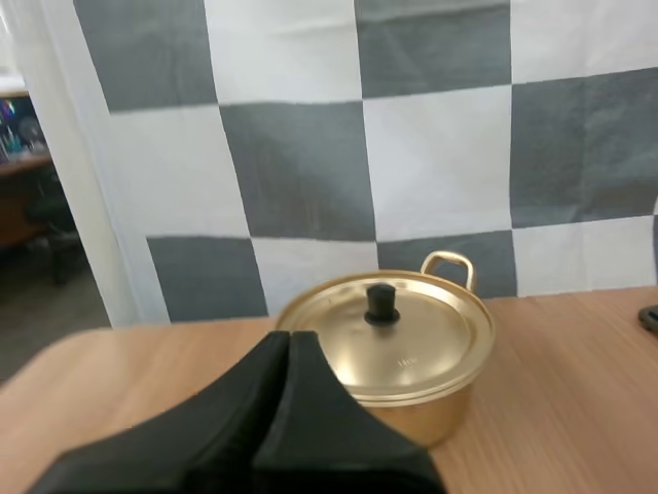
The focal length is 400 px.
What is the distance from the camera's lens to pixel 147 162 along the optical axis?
0.492 meters

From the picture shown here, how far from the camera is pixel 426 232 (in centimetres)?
45.6

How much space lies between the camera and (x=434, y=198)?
1.481 ft

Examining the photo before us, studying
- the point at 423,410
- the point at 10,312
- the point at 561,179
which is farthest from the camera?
the point at 10,312

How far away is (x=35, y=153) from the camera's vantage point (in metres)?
2.953

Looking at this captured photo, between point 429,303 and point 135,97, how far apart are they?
1.320 ft

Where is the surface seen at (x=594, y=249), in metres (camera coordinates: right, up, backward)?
(0.297, -0.004, -0.456)

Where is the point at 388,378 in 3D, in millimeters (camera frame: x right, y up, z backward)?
(34, -86, -261)

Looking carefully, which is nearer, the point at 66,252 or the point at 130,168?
the point at 130,168

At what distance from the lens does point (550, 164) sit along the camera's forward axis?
0.440 m

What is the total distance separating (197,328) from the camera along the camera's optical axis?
0.470 meters

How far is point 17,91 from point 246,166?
386.7 centimetres

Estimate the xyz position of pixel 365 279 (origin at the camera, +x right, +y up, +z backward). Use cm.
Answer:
(2.8, -3.2, -38.8)

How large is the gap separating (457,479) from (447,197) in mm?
286

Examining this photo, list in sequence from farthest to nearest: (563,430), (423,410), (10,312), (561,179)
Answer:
(10,312) > (561,179) > (563,430) > (423,410)

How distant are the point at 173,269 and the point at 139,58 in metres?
0.265

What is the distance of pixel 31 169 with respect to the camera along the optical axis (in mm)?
2694

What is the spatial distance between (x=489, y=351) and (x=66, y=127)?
1.702ft

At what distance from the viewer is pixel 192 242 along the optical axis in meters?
0.525

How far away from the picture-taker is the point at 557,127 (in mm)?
429

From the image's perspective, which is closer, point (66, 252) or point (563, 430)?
point (563, 430)

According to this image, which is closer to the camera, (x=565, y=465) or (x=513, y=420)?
(x=565, y=465)

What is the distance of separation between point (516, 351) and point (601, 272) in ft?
0.573
